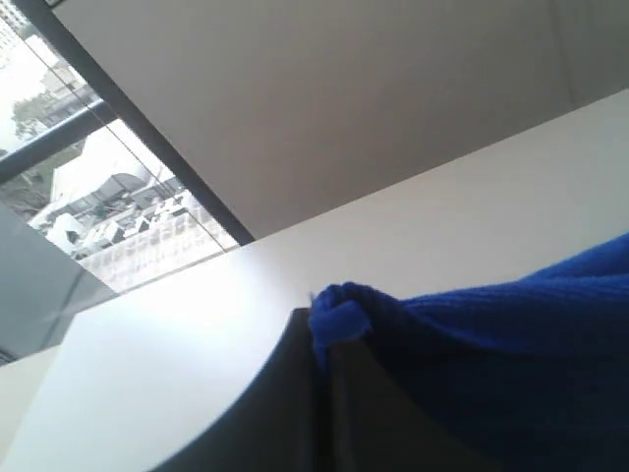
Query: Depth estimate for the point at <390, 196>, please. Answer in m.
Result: 0.643
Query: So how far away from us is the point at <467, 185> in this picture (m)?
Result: 0.582
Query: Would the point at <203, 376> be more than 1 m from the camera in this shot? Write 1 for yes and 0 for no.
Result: 0
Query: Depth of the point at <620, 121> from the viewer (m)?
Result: 0.534
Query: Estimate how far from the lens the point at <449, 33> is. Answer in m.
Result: 0.847
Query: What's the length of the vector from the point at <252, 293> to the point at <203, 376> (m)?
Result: 0.119
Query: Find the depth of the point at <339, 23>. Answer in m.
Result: 0.821
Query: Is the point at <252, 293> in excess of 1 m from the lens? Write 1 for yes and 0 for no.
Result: 0
